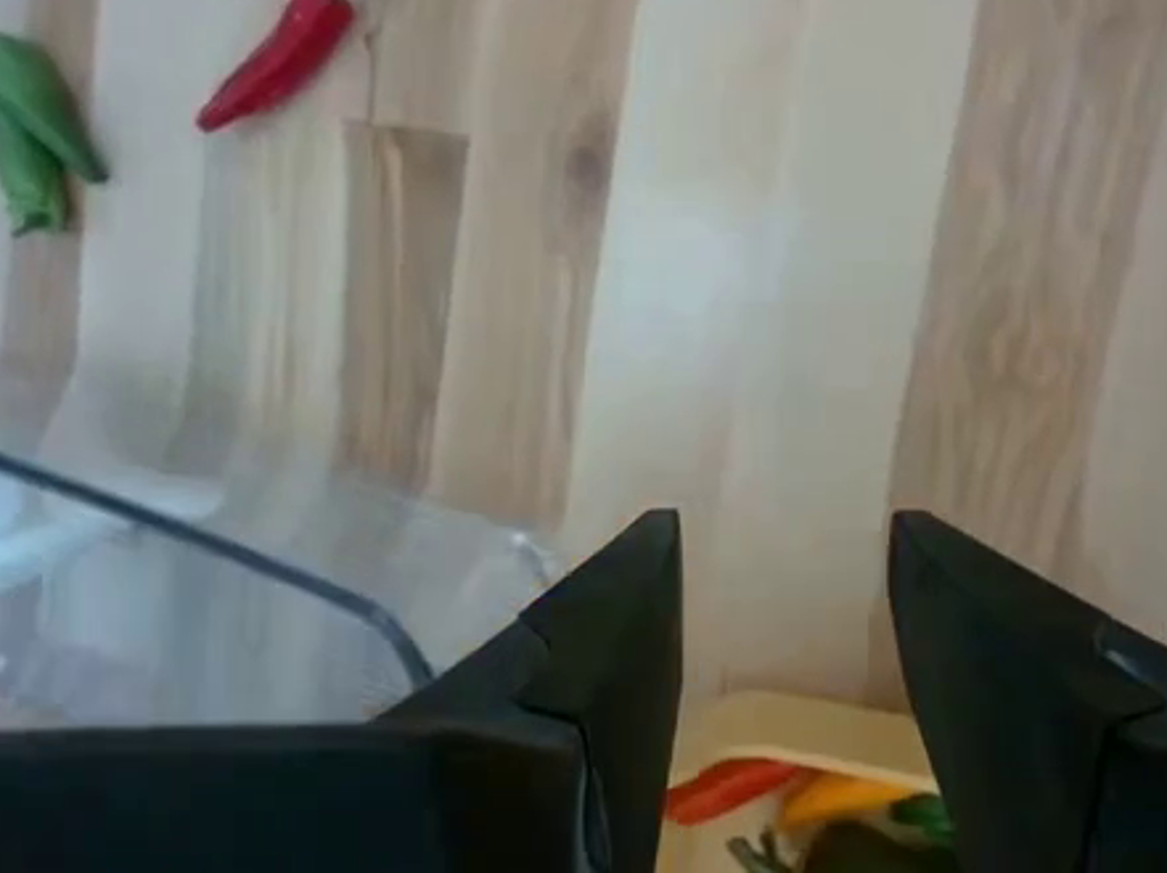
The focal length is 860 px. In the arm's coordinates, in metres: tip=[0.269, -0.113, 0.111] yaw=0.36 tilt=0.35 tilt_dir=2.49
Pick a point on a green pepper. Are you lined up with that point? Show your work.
Green pepper: at (19, 75)
Spot straight below the gripper: (833, 452)
Gap right in the image: about -0.245 m
Gap up in the image: about 0.112 m
Image right, in the arm's axes = (cos(yaw), sin(yaw)) = (cos(0.36), sin(0.36)) = (0.936, 0.352)
Image up, in the arm's axes = (-sin(yaw), cos(yaw)) = (-0.352, 0.936)
Move = gap right * image right + gap up * image up = -0.245 * (0.936, 0.352) + 0.112 * (-0.352, 0.936) = (-0.269, 0.019) m
Goal = tip + move = (0.269, -0.113) + (-0.269, 0.019) = (0.000, -0.094) m
Length of the move = sqrt((-0.269)^2 + 0.019^2) = 0.270 m
Lined up (within 0.02 m)? 0.270 >= 0.02, so no
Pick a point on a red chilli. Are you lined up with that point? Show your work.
Red chilli: at (284, 64)
Spot straight below the gripper: (833, 452)
Gap right in the image: about -0.154 m
Gap up in the image: about 0.108 m
Image right, in the arm's axes = (cos(yaw), sin(yaw)) = (cos(0.36), sin(0.36)) = (0.936, 0.352)
Image up, in the arm's axes = (-sin(yaw), cos(yaw)) = (-0.352, 0.936)
Move = gap right * image right + gap up * image up = -0.154 * (0.936, 0.352) + 0.108 * (-0.352, 0.936) = (-0.182, 0.047) m
Goal = tip + move = (0.269, -0.113) + (-0.182, 0.047) = (0.087, -0.066) m
Length of the move = sqrt((-0.182)^2 + 0.047^2) = 0.188 m
Lined up (within 0.02 m)? 0.188 >= 0.02, so no
